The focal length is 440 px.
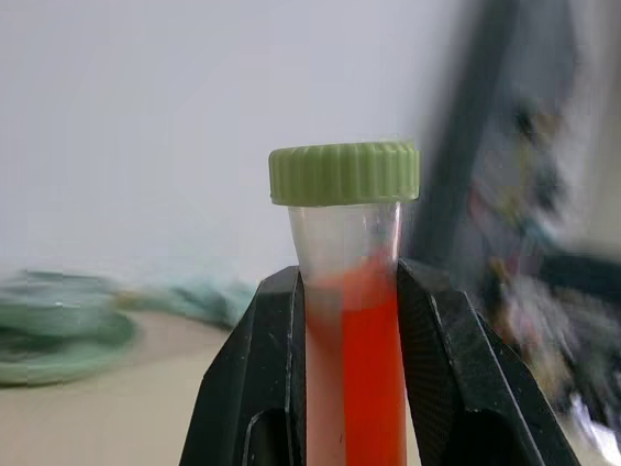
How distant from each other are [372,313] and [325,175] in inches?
1.19

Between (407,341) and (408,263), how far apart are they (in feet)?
0.054

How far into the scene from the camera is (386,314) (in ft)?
0.297

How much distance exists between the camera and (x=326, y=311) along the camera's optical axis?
3.56 inches

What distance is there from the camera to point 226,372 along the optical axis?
0.064 m

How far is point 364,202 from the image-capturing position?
8.3cm

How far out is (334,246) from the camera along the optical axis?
0.086 metres

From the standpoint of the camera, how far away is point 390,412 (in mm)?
94

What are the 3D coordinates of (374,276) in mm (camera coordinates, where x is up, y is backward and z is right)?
(-9, -88, 13)

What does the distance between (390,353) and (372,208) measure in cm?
3.2

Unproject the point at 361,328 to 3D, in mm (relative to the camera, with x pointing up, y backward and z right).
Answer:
(-20, -89, 10)

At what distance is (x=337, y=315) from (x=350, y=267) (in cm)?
1.1

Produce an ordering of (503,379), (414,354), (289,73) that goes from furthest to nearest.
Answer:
(289,73) > (414,354) > (503,379)

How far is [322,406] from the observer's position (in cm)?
9.4

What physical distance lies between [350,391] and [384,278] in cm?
2.5

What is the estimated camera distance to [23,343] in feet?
1.276

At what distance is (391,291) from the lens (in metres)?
0.091

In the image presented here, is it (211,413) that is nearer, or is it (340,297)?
(211,413)

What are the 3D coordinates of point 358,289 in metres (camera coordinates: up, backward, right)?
(-0.012, -0.088, 0.010)

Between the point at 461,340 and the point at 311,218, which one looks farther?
the point at 311,218

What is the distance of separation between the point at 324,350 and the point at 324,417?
16 millimetres

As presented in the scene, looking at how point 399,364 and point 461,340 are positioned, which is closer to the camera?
point 461,340

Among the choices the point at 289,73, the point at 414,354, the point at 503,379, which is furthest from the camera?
the point at 289,73
